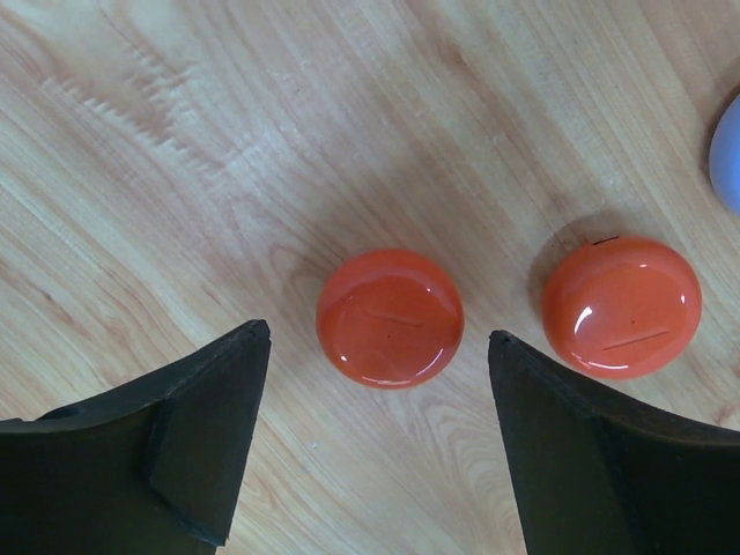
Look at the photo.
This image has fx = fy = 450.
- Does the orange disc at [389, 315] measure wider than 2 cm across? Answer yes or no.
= Yes.
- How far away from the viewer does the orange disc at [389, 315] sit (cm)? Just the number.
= 14.3
